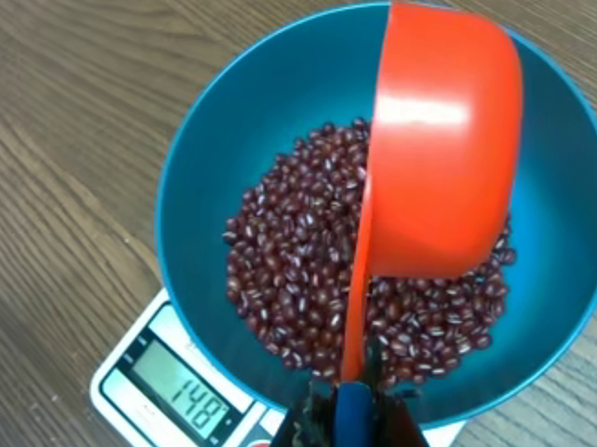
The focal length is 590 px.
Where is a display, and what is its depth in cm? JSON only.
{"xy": [199, 405], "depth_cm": 28.0}
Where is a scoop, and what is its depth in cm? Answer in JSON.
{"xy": [448, 112], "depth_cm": 12.4}
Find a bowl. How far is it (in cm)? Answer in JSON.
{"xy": [296, 83], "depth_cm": 26.8}
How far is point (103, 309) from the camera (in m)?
0.32
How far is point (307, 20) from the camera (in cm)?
24.6
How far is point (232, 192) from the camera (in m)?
0.27
